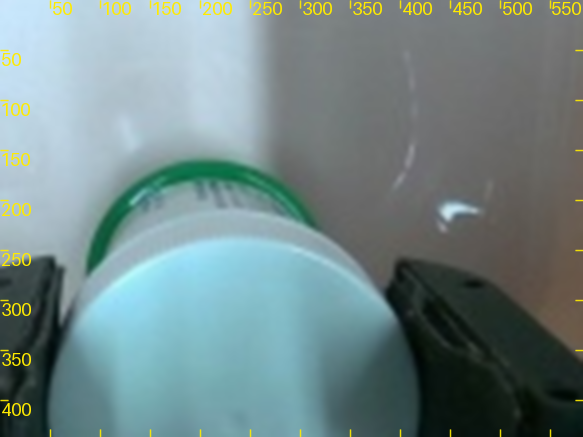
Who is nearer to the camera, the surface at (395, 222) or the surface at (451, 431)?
The surface at (451, 431)
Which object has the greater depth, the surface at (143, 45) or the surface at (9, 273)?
The surface at (143, 45)
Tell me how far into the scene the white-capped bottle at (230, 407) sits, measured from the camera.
8.3 centimeters
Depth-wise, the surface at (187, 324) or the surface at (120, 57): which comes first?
The surface at (187, 324)
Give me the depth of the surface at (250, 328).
8.2 centimeters
